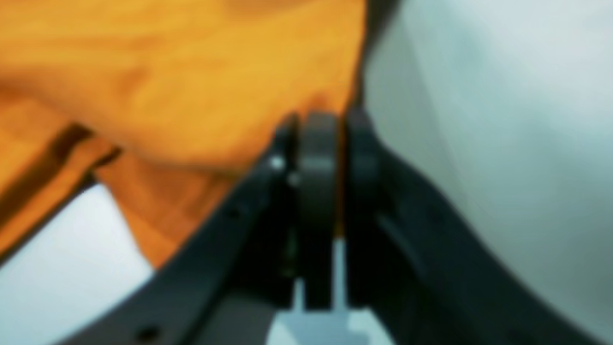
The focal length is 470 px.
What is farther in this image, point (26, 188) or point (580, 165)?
point (26, 188)

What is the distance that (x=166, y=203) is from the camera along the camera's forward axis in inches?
8.96

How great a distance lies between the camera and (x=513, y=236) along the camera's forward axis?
0.179 meters

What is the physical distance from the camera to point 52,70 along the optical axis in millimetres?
252

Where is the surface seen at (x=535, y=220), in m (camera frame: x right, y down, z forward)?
(0.089, 0.019, 0.177)

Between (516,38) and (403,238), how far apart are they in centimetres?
15.5

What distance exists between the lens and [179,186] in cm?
22.6

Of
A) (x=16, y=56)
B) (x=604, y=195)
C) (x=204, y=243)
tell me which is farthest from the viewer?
(x=16, y=56)

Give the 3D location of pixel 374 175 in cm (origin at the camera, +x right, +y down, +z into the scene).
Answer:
(1.3, 0.0, 9.1)

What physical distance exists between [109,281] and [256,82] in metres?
0.126

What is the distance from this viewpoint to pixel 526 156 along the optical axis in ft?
0.602

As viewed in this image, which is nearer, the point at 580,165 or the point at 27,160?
the point at 580,165

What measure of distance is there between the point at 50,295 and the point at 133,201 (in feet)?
0.232

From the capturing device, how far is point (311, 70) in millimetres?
209

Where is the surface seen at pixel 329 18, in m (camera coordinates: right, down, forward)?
(0.011, -0.071, 0.216)

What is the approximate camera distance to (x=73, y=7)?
10.87 inches

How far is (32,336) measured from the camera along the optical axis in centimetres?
25.2

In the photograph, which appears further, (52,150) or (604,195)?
(52,150)

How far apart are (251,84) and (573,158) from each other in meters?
0.138

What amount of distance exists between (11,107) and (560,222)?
1.013 feet

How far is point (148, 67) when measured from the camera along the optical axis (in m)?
0.240

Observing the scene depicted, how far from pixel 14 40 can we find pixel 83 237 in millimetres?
119

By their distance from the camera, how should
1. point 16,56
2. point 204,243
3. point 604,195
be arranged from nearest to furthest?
point 204,243 < point 604,195 < point 16,56
